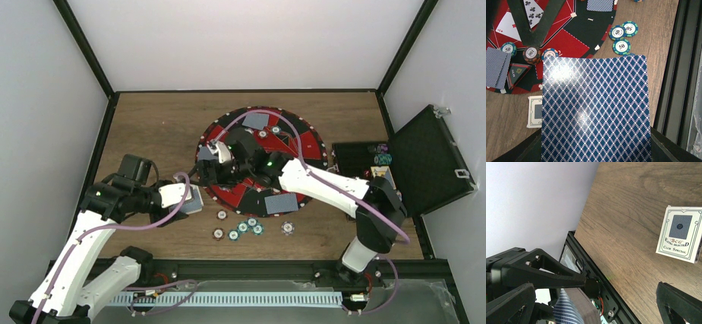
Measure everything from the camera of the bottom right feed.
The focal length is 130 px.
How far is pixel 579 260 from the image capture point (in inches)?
19.90

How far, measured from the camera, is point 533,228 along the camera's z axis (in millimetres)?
534

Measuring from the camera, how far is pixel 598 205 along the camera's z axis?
1.460 feet

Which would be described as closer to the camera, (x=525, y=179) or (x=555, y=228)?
(x=525, y=179)

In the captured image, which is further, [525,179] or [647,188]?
[525,179]

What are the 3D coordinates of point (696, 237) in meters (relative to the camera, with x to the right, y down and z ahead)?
(0.162, -0.009, 0.206)

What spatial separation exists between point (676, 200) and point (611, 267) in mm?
228

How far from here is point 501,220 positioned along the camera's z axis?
1.519ft

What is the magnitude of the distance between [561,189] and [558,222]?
139mm

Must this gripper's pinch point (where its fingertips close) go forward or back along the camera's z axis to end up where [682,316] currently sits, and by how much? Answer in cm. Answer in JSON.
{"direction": "back", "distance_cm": 2.7}

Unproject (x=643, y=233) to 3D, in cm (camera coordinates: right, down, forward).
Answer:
(11.6, -2.2, 30.2)

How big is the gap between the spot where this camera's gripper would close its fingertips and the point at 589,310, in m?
0.025

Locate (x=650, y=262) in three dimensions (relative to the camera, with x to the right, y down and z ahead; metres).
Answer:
(0.123, 0.044, 0.286)

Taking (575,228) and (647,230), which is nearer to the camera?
(647,230)

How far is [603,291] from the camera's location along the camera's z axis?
0.386 m

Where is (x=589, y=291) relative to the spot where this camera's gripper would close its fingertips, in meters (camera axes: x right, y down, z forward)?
(-0.012, 0.102, 0.271)

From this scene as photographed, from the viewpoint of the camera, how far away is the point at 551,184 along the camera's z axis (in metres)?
0.479

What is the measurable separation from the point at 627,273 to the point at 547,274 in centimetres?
24.4

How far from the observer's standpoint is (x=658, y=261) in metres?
0.270

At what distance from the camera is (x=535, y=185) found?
45.6 centimetres

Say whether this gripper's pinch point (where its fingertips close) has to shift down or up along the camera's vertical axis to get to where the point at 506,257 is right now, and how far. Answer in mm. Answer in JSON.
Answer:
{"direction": "up", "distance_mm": 19}

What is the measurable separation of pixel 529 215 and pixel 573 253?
0.231 metres

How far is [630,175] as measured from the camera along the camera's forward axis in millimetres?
346

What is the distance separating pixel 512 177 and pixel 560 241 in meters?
0.311

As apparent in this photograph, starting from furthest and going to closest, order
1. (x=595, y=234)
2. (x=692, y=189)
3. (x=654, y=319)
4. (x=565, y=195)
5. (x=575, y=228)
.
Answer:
(x=575, y=228), (x=565, y=195), (x=595, y=234), (x=654, y=319), (x=692, y=189)

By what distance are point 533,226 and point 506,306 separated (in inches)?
20.27

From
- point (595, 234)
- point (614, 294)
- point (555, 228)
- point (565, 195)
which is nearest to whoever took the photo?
point (614, 294)
